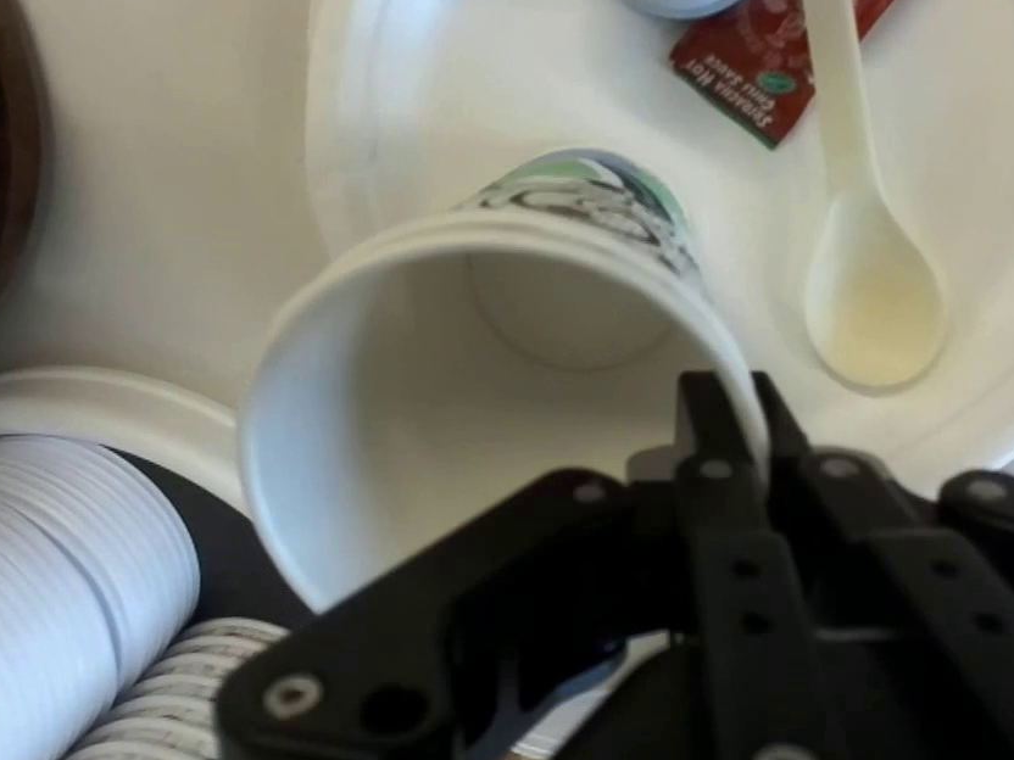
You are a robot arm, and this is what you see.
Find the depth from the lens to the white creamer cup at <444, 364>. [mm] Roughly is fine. 209
